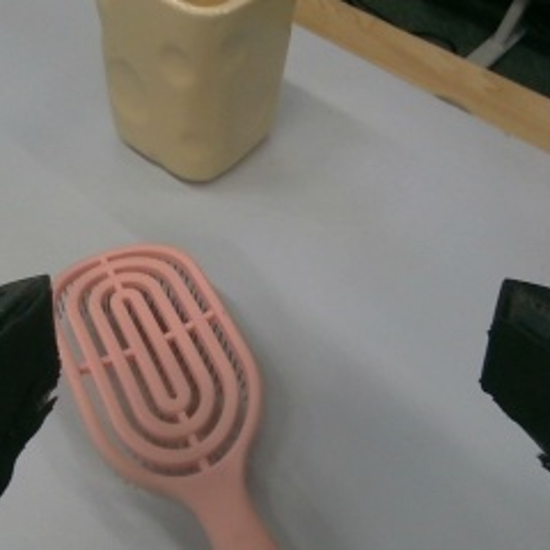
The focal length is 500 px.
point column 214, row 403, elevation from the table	28 mm.
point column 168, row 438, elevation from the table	28 mm.
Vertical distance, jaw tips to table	128 mm.
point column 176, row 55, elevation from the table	88 mm.
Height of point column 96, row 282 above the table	27 mm.
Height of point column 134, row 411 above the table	32 mm.
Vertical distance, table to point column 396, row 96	0 mm.
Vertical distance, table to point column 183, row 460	27 mm.
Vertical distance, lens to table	225 mm.
